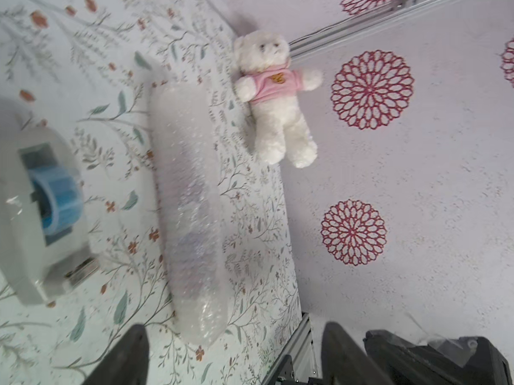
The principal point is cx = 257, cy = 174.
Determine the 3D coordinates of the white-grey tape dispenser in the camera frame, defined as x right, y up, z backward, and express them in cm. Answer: -13.2, -1.8, -17.9
